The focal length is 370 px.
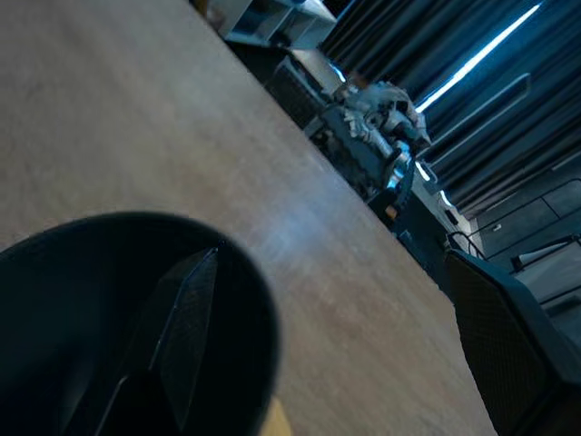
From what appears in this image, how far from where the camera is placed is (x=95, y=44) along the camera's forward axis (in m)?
0.265

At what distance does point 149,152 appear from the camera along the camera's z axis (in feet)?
0.787

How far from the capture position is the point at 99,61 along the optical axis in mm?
257

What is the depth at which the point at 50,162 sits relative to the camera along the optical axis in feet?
0.604

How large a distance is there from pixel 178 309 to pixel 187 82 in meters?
0.292

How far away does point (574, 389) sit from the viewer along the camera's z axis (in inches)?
2.47

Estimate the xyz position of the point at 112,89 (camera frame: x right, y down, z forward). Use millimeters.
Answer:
(-122, -85, 249)

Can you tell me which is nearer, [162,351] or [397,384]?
[162,351]

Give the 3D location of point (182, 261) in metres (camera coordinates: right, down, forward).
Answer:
(-0.027, 0.012, 0.091)

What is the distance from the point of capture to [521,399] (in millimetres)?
68

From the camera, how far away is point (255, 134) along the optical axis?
354 millimetres

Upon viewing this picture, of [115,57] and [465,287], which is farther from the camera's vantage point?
[115,57]

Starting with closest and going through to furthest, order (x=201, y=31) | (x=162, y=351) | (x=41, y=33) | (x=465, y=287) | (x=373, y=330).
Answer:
(x=162, y=351), (x=465, y=287), (x=41, y=33), (x=373, y=330), (x=201, y=31)

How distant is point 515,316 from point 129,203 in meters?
0.192

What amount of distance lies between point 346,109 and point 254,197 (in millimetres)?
1366

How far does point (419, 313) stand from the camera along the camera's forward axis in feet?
1.239

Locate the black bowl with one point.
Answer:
(118,263)

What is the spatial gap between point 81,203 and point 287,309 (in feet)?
0.459
